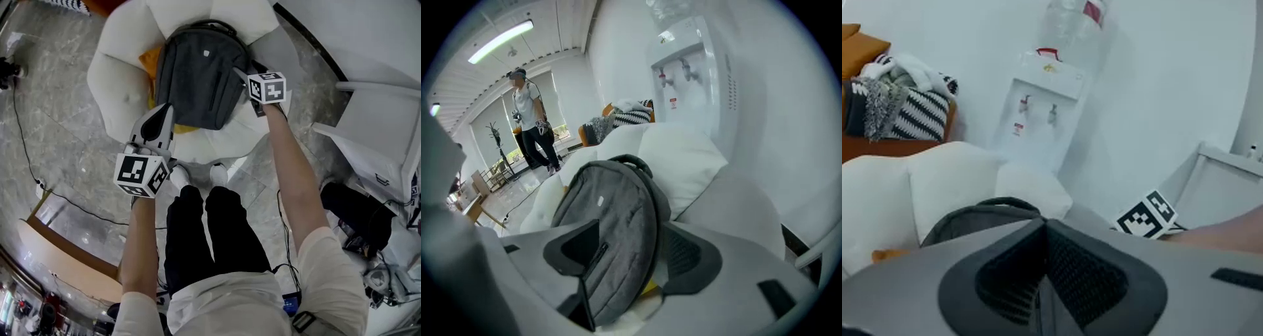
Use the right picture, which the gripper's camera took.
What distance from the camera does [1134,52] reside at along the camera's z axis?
792 mm

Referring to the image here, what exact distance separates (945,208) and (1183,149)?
1.11 meters

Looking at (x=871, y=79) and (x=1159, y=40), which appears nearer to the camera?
(x=871, y=79)

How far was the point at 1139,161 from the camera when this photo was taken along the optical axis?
37.63 inches

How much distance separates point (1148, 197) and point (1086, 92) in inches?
16.88

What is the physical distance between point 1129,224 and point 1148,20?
1031 millimetres

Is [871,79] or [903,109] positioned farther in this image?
[903,109]

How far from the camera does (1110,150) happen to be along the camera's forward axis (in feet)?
3.11

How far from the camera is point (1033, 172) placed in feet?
1.78

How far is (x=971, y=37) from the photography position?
31.90 inches

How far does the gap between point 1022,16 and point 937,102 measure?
62.7 centimetres

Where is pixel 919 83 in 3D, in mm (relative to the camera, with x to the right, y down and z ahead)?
(-550, -329, 610)

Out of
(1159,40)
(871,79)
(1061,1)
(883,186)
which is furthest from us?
(1159,40)

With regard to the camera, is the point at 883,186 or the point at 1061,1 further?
the point at 1061,1

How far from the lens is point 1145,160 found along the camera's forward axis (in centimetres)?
95.2

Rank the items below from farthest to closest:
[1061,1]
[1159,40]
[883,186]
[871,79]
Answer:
[1159,40], [1061,1], [871,79], [883,186]

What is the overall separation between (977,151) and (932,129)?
42.1 centimetres

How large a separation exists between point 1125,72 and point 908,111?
99.0cm

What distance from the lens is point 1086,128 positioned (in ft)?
3.02

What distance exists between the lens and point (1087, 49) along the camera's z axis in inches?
24.66

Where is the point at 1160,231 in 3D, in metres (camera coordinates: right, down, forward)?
(0.155, 0.096, 0.255)

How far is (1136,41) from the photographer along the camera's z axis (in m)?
0.77

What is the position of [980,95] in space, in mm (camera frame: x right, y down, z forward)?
(-388, -378, 906)
